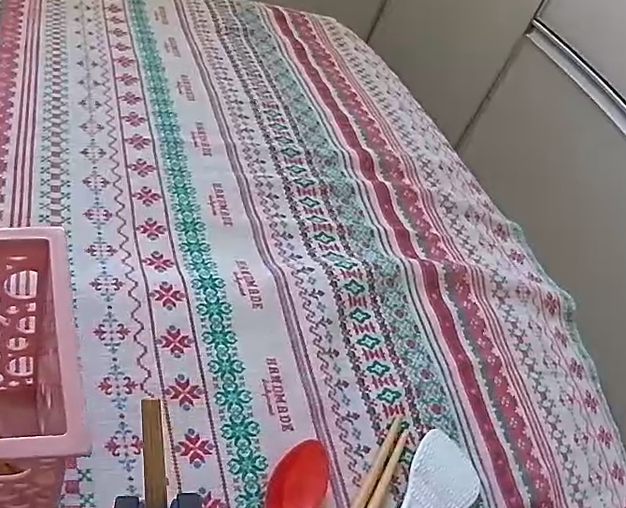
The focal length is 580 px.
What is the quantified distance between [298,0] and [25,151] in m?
0.967

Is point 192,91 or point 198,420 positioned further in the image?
point 192,91

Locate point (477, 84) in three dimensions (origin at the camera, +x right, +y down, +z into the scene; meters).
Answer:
(0.324, -0.325, 1.036)

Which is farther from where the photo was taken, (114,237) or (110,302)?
(114,237)

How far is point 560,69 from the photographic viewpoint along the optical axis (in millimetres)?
871

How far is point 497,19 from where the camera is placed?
974 millimetres

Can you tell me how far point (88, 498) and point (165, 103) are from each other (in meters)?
0.316

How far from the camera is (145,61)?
1.526 feet

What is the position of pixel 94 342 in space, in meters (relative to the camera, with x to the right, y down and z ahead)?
(-0.104, 0.042, 0.260)

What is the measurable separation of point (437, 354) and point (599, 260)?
61.2 centimetres

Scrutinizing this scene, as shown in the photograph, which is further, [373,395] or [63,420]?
[373,395]

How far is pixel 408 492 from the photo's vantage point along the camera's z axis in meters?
0.272

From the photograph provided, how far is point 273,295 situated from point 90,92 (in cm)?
22.2

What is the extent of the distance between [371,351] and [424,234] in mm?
140

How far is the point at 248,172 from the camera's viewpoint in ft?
1.345

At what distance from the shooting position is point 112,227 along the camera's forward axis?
0.324 meters

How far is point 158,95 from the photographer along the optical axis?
1.433ft

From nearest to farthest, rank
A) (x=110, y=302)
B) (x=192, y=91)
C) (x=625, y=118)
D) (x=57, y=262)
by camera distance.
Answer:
(x=57, y=262) < (x=110, y=302) < (x=192, y=91) < (x=625, y=118)

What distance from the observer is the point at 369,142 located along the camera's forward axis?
0.507m

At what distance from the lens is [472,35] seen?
1.033 meters

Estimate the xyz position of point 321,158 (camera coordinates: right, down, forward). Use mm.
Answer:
(9, -76, 456)

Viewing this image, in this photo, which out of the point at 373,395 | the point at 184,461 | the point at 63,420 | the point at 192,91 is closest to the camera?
the point at 63,420

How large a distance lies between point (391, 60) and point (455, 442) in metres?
1.088
